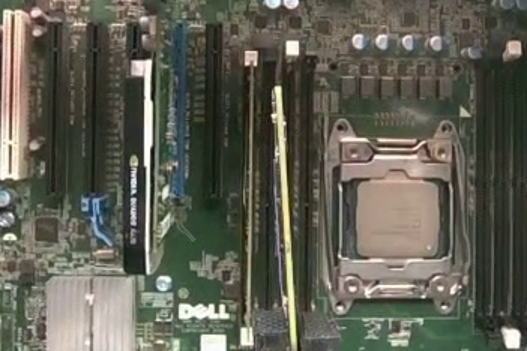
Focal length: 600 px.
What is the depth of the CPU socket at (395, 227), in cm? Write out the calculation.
Physical span ≈ 8.4 cm
Edge pixels: (395, 138), (395, 299)
Apparent span = 299 - 138 = 161 px
Distance from the camera = focal length × physical span / apparent span = 600 × 8.4 / 161 = 31.3 cm
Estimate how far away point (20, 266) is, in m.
0.307
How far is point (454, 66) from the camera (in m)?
0.318
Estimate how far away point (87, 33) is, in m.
0.304
